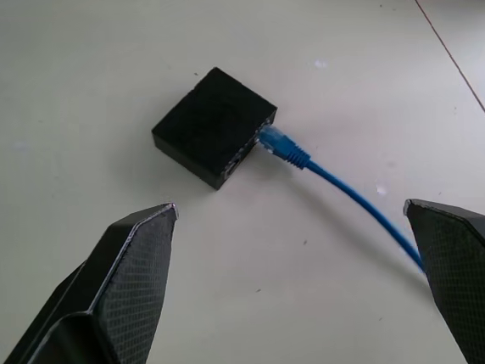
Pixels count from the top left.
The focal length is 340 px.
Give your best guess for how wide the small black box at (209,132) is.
approx. 1.8 inches

